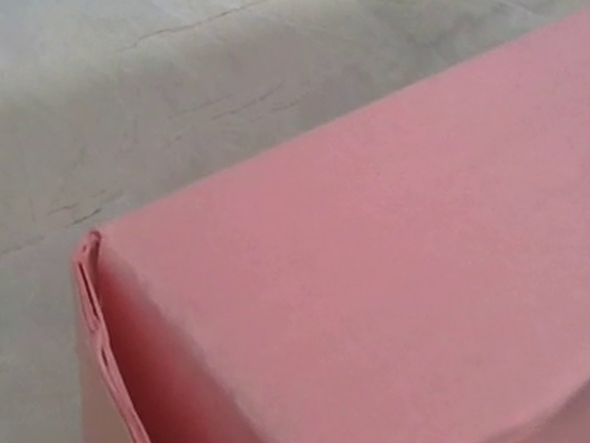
Q: Tell me the distance from the camera to the surface at (202, 359). Reply in plain English.
A: Maybe 0.056m.
Q: How much distance separates the camera from the surface at (511, 359)? Reply in plain English.
A: 0.062m or so.
Q: Based on this photo, what's the distance between the surface at (43, 430) and the surface at (202, 359)? Reply in plain English.
A: I'd say 0.101m.
Q: What's the depth of the surface at (585, 90) in this frame? Reply in plain English.
A: About 0.095m from the camera.
Q: Tell me the distance between the surface at (511, 359) and the surface at (178, 396). Reply in plain English.
A: About 0.031m.
Q: Give me the depth of the surface at (43, 430). Reply in plain English.
A: Close to 0.138m.
Q: Please report the distance between the lens and the surface at (223, 141). Reply in plain English.
A: About 0.192m.
Q: Which lies at the greater depth: the surface at (399, 70) or the surface at (178, 396)? Reply in plain English.
A: It's the surface at (399, 70).
